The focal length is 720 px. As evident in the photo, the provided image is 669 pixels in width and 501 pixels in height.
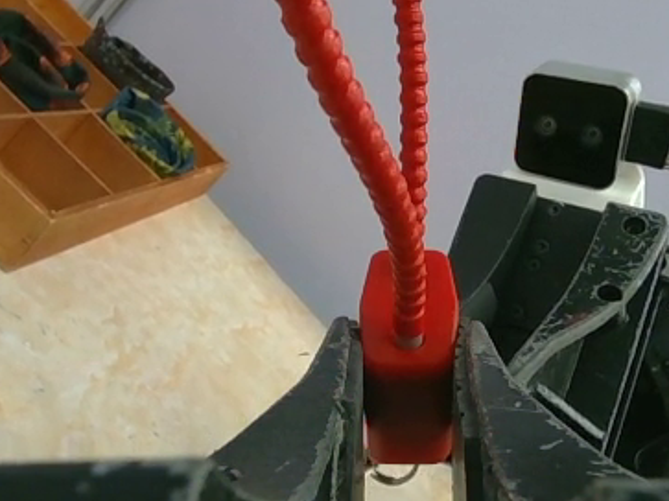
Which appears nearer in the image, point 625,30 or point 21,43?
point 21,43

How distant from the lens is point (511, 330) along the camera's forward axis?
0.789 ft

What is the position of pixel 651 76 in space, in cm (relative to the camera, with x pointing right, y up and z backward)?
(32.7, 18.0, -71.2)

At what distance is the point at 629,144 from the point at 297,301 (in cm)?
55.2

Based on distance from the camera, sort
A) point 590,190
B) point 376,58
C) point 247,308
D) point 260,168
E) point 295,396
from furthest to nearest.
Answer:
point 260,168 > point 376,58 > point 247,308 > point 590,190 > point 295,396

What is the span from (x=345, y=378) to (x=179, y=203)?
0.655 meters

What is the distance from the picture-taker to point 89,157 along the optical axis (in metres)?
0.622

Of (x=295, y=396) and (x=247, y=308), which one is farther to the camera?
(x=247, y=308)

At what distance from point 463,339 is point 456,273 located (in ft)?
0.327

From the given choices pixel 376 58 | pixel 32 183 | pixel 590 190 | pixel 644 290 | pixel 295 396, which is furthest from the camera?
pixel 376 58

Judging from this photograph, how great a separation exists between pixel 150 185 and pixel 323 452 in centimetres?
55.3

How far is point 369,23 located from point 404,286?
2.385 feet

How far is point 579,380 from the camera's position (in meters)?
0.223

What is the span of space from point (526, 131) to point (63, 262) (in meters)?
0.374

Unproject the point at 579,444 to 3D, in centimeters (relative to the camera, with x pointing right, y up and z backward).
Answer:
(2.9, -2.3, -8.2)

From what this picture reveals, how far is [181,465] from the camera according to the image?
0.037m

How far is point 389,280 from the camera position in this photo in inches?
5.38

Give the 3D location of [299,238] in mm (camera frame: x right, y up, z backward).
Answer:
(-39, 14, -842)

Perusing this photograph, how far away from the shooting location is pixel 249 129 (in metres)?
0.851

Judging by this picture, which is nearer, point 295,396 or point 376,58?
point 295,396

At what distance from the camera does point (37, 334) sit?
460 mm

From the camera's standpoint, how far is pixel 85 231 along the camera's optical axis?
543 millimetres

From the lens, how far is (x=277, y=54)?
0.835 m
